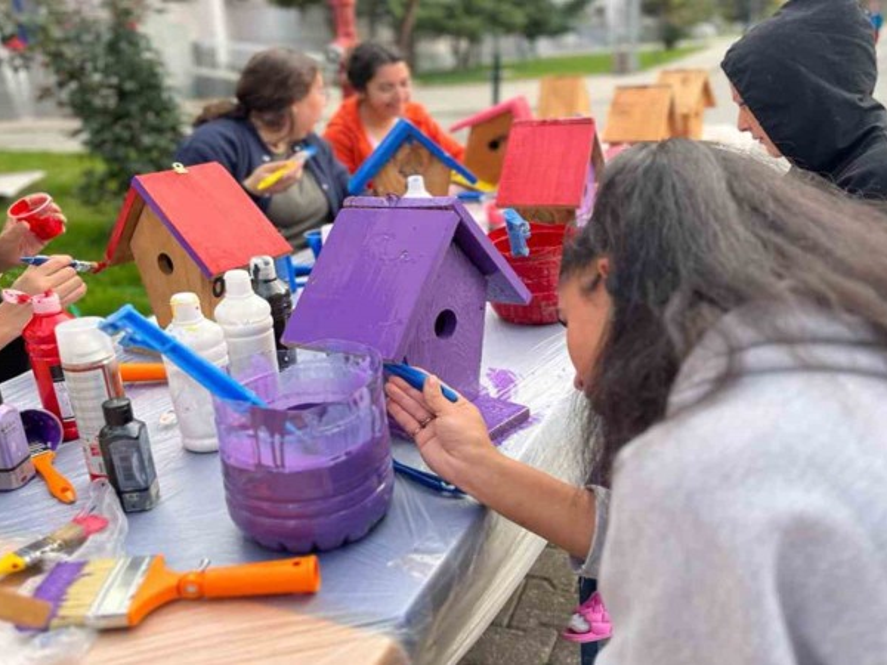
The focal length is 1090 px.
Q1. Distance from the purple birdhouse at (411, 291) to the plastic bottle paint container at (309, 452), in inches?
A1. 9.0 inches or so.

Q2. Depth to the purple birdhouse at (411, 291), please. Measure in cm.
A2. The purple birdhouse at (411, 291) sits about 102.9 centimetres away.

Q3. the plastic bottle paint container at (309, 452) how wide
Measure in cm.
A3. About 15.1 centimetres across.

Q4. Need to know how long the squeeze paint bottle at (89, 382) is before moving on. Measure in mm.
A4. Best guess, 151 millimetres.

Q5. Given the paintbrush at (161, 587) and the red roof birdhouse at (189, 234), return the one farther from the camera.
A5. The red roof birdhouse is further away.

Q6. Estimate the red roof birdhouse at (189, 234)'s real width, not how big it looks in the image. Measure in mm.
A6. Maybe 208 millimetres.

